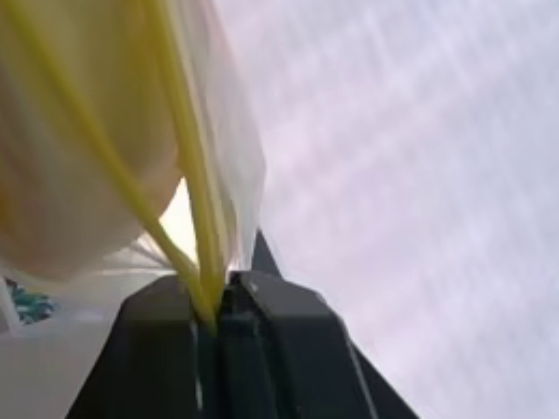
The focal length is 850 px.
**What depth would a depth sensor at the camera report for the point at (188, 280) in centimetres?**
approx. 8.6 centimeters

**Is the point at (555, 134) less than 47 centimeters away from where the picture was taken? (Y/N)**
N

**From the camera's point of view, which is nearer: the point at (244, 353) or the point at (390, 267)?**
the point at (244, 353)

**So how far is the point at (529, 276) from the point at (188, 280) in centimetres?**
approx. 69.1 centimeters

